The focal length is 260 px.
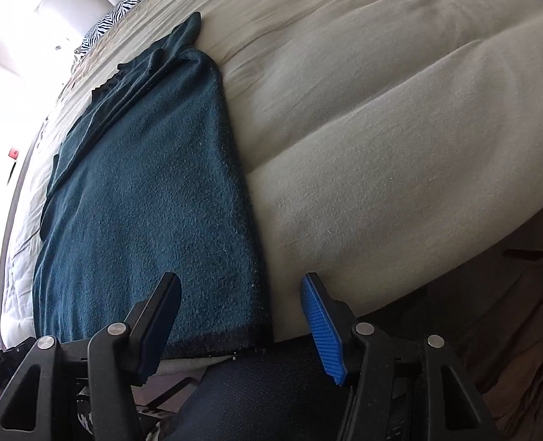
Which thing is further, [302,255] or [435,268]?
[302,255]

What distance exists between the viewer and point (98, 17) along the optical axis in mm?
1069

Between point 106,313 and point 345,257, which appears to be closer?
point 345,257

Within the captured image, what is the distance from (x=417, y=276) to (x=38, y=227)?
2.270 feet

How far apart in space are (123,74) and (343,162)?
0.523 metres

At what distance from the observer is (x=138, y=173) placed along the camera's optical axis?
256 mm

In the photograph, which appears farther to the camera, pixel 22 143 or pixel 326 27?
pixel 22 143

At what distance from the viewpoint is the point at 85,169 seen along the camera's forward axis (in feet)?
1.141

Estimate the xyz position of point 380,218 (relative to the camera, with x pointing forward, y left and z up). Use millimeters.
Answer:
(142, -65, 1)

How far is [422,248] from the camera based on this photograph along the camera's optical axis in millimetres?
125

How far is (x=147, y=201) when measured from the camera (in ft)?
0.771

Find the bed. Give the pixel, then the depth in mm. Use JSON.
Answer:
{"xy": [393, 111], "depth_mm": 156}

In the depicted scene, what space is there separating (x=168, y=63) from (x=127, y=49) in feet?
1.381

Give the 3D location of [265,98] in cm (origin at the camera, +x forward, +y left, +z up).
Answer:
(21.4, 0.3, 11.0)

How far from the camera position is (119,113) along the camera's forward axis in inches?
13.08

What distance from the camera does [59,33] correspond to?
3.453 feet

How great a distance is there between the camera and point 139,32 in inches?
21.52

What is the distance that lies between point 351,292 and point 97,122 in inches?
18.01
